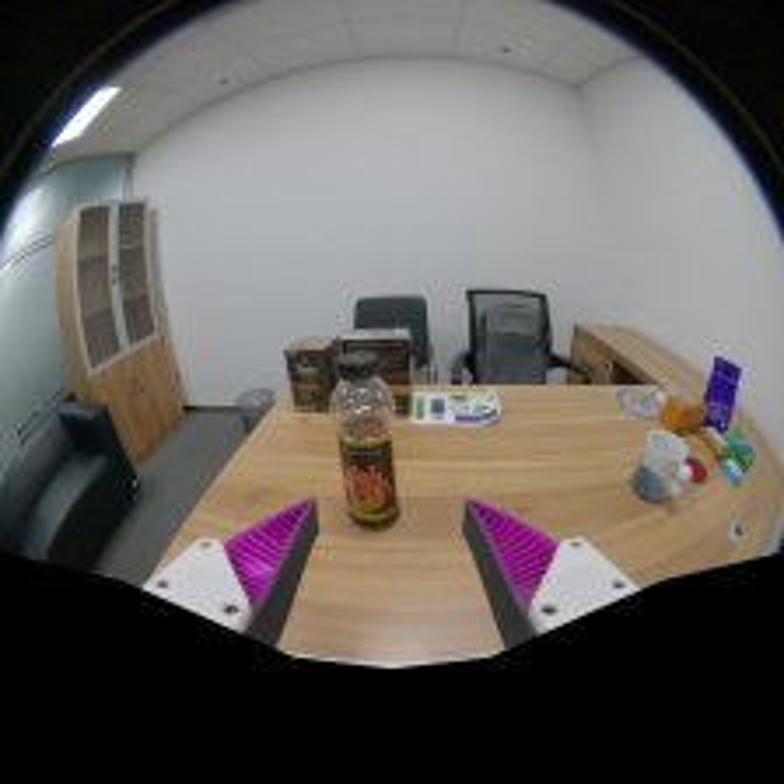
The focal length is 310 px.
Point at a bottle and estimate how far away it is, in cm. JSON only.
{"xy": [362, 407], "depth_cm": 30.9}
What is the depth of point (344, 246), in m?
1.646
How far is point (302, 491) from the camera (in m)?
0.448
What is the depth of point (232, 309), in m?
1.839
